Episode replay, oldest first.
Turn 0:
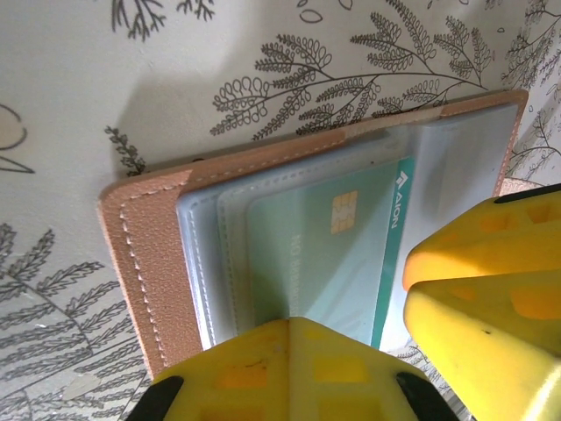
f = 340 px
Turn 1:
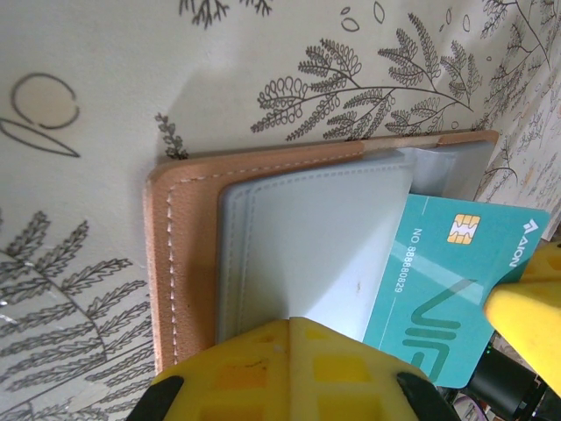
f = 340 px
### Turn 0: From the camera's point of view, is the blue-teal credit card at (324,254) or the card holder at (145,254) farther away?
The blue-teal credit card.

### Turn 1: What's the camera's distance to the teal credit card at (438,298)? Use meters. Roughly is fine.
0.13 m.

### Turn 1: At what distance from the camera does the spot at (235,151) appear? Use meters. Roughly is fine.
0.07 m.

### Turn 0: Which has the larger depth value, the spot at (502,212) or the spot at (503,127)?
The spot at (503,127).

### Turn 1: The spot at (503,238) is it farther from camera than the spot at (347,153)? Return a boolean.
True

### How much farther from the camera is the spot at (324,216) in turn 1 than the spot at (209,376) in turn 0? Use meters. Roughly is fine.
0.02 m.

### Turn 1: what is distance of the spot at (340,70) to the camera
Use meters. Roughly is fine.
0.08 m.

